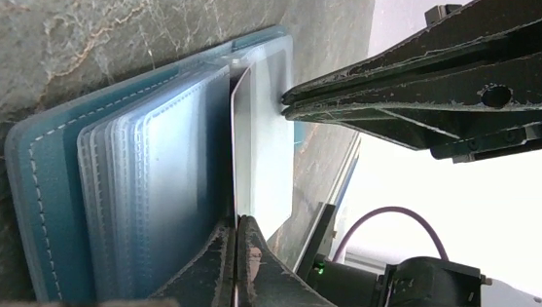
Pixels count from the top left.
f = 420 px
From where the camera stands, is point [228, 229] or the holder at [47, 221] closer? Answer in a sentence. The holder at [47, 221] is nearer.
Determine whether point [100, 115] or point [216, 157] is closer to the camera. Answer in a sentence. Point [100, 115] is nearer.
In terms of distance to the camera, which is greater: point [189, 172] or point [366, 171]? Answer in a sentence. It's point [366, 171].
How far back from the lens is point [162, 238] (metres)? Tell me briefly. 0.109m or so.
What's the distance from my viewpoint to point [420, 168] (metres)? Answer in a sentence. It's roughly 0.646m from the lens.
